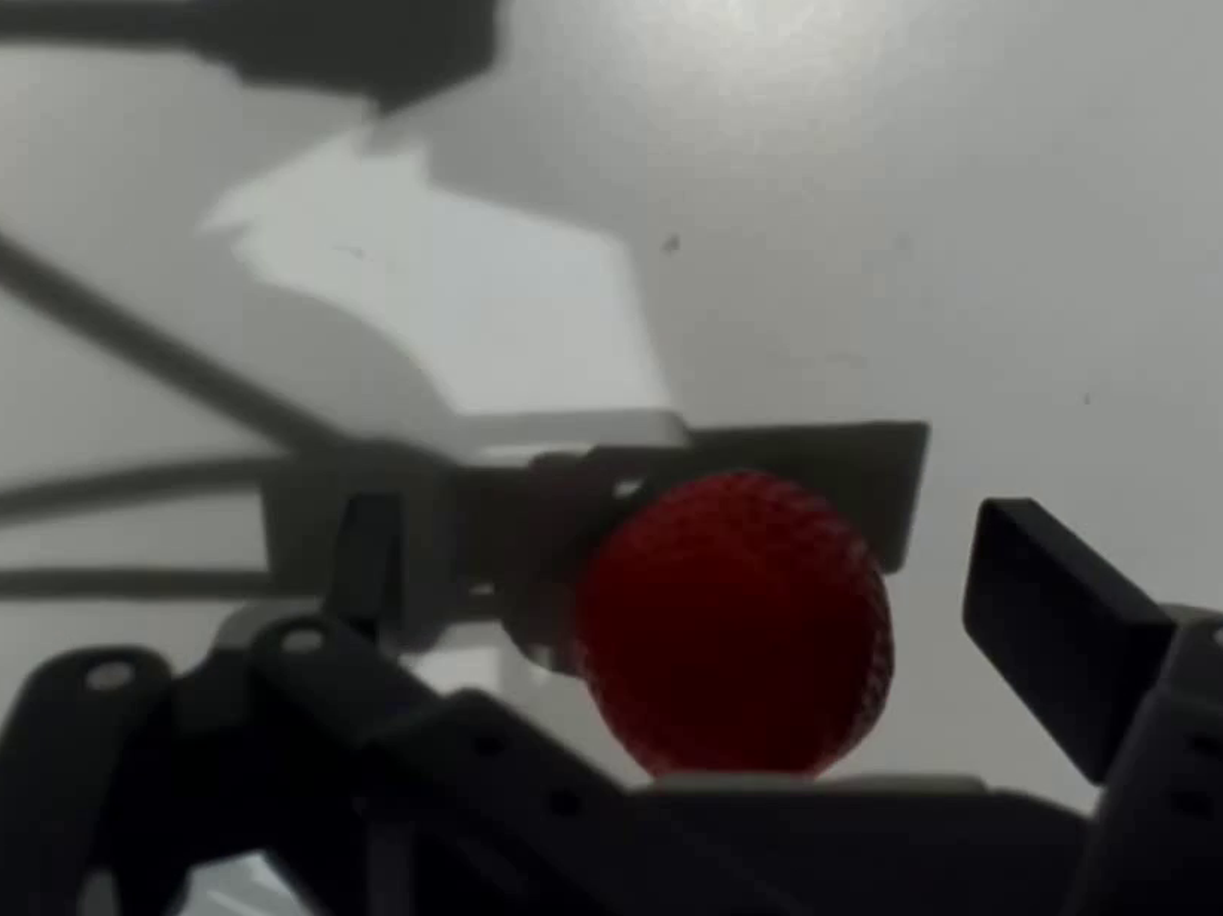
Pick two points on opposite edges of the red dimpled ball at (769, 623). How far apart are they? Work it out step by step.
Physical size ~ 4.4 cm
Opposite edges: (575, 623), (888, 623)
Size in pixels = 888 - 575 = 313 px
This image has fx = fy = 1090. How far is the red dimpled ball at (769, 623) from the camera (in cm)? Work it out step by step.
Distance from the camera = focal length * physical size / size in pixels = 1090 * 4.4 / 313 = 15.3 cm
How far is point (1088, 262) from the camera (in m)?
0.169
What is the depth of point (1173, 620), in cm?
12.4
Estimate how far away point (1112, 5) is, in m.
0.154
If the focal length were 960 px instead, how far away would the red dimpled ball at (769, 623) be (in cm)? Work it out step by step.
Distance from the camera = focal length * physical size / size in pixels = 960 * 4.4 / 313 = 13.5 cm
